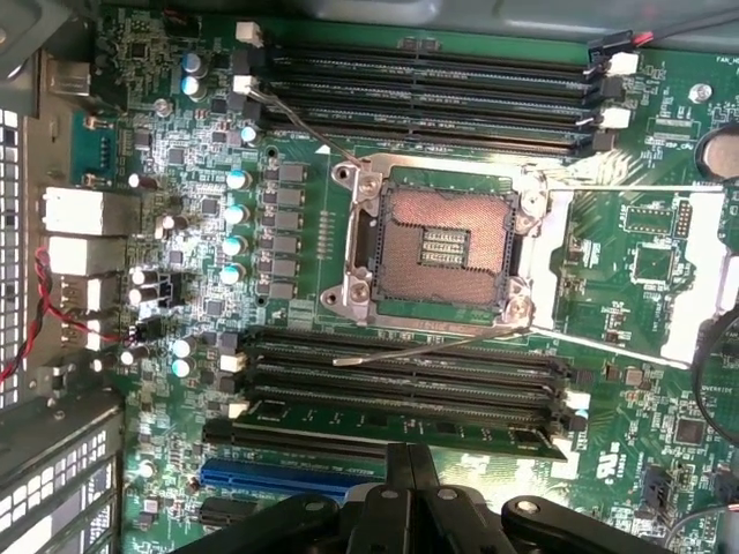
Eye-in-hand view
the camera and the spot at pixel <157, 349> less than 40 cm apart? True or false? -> true
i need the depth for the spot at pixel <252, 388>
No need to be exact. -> 21 cm
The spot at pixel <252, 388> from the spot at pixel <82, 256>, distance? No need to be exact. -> 9 cm
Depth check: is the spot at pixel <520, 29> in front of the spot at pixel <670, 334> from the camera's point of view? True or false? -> false
